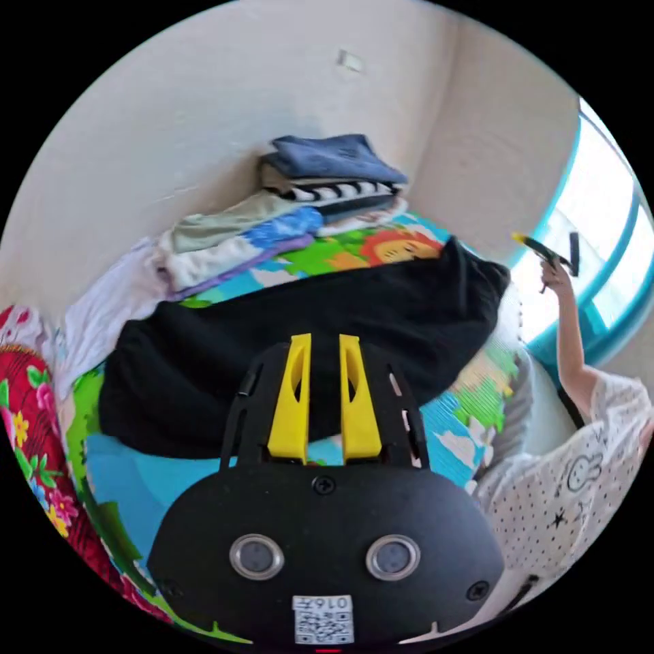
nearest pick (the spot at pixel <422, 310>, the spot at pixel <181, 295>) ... the spot at pixel <181, 295>
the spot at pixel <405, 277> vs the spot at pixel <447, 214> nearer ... the spot at pixel <405, 277>
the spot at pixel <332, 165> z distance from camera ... 0.34 meters
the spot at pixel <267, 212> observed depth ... 0.34 meters
